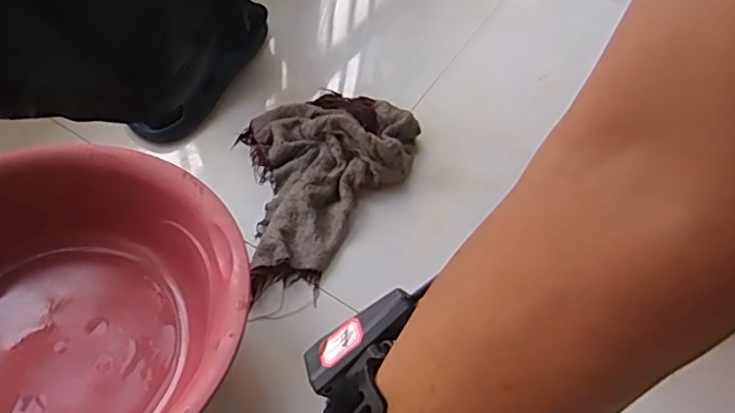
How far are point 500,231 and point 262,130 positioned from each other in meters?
0.58

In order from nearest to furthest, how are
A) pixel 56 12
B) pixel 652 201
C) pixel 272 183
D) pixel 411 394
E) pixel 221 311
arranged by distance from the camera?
1. pixel 652 201
2. pixel 411 394
3. pixel 56 12
4. pixel 221 311
5. pixel 272 183

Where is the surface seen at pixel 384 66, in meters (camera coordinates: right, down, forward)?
(0.052, -0.465, 1.997)

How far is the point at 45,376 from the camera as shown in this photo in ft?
1.93

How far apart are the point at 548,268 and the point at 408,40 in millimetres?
1871

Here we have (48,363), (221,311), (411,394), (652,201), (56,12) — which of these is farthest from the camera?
(48,363)

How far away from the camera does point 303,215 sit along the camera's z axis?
0.71 meters

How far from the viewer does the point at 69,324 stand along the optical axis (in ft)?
2.03

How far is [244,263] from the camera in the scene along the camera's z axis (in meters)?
0.56

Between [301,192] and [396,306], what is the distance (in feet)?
1.39

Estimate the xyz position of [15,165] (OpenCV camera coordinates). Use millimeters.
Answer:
(-370, -43, 601)

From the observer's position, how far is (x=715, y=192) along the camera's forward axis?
179mm

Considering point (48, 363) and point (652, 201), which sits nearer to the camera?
point (652, 201)

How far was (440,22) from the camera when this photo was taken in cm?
196.7

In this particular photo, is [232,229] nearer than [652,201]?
No

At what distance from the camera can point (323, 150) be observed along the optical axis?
752mm

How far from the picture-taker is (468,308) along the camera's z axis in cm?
23.0

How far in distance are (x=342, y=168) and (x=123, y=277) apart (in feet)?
0.94

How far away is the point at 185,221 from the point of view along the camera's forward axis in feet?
2.04

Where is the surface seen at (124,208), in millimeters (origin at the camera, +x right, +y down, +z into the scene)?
(-265, 2, 636)

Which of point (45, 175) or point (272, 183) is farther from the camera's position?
point (272, 183)

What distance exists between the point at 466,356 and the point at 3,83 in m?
0.26
